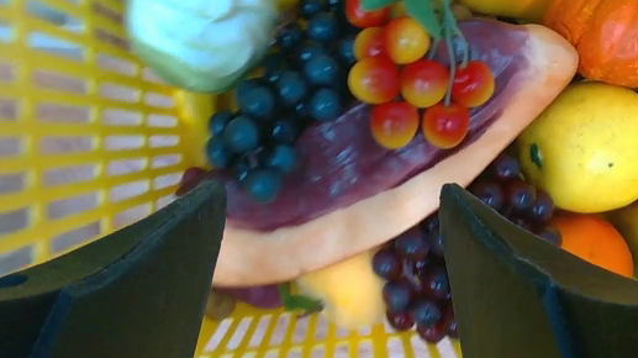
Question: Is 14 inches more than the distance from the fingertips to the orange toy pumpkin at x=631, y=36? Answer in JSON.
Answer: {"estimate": true}

